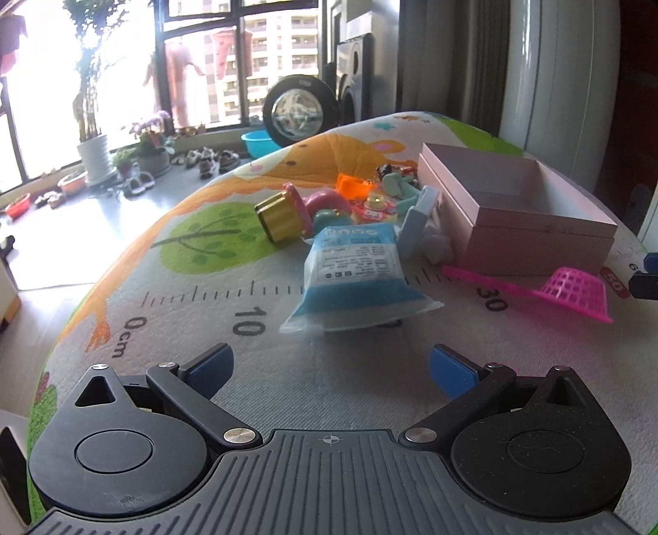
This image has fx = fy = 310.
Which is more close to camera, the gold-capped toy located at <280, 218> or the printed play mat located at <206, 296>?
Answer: The printed play mat.
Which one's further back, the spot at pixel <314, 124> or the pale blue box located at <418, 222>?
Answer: The spot at pixel <314, 124>.
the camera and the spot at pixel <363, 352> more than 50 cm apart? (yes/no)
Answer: No.
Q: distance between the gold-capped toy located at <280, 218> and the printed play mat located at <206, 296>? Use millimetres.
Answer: Approximately 99 mm.
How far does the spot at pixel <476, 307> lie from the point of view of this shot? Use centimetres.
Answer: Approximately 23.5 cm.
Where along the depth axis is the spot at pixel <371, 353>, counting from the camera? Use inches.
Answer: Approximately 7.9 in.
